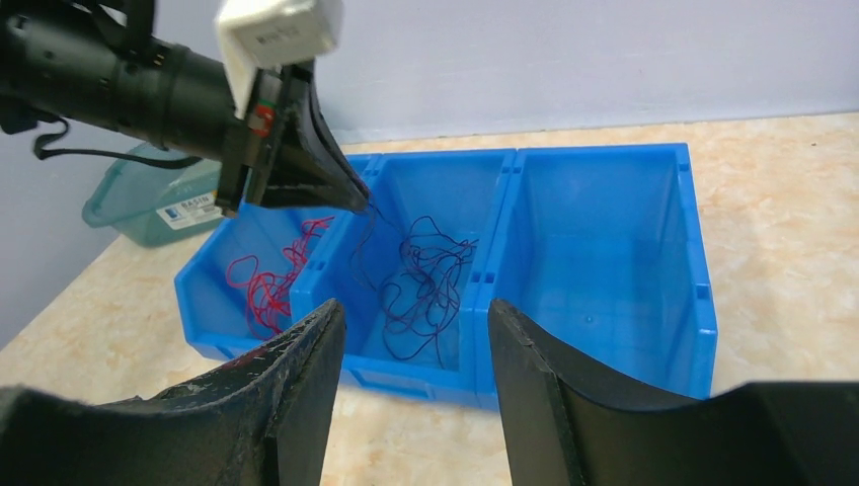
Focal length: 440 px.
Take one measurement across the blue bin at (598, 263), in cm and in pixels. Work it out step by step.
Physical size: about 15.3 cm
Opposite edges: (481, 280), (706, 268)
Size in the image = sqrt((706 - 481)^2 + (280 - 268)^2) = 225 px
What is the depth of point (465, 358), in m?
0.33
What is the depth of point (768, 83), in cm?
55.8
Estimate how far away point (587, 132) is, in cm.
62.8
